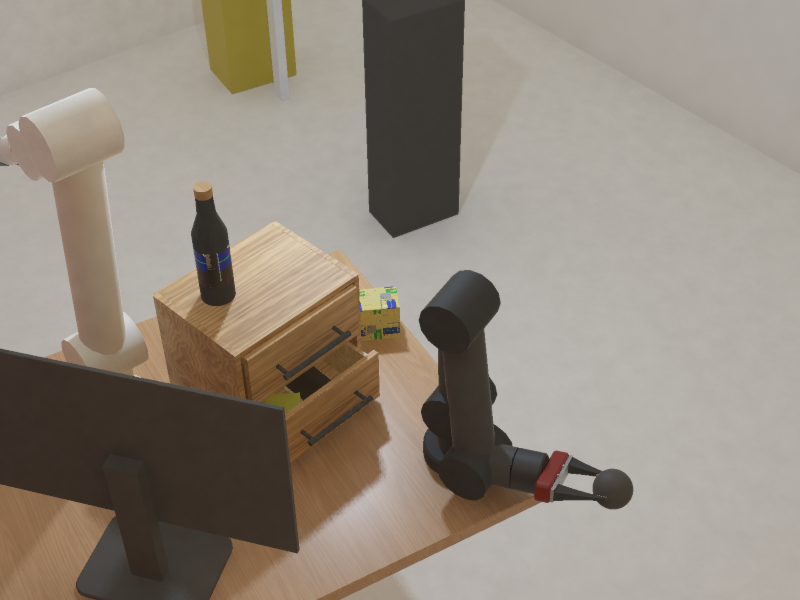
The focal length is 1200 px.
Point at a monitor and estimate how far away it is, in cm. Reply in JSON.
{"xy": [148, 472], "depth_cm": 179.4}
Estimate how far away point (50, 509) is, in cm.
206.3
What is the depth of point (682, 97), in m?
4.46
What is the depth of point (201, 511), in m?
1.82
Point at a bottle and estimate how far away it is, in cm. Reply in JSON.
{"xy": [211, 249], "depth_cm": 196.6}
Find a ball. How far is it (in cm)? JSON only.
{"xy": [613, 488], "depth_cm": 194.6}
